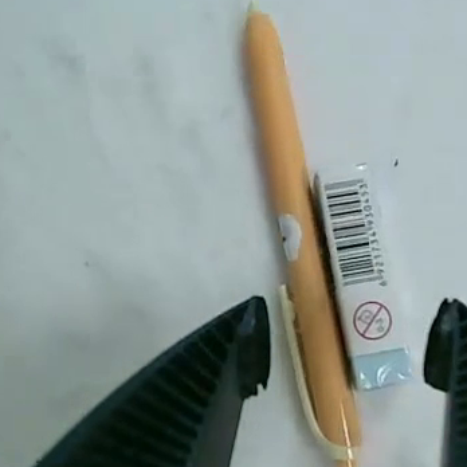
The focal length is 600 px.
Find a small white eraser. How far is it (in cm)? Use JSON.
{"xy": [377, 348], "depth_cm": 16.4}
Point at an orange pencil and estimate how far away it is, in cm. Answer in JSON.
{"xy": [324, 356], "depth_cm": 16.8}
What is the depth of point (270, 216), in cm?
18.7
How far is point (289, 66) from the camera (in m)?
0.200
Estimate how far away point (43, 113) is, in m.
0.197
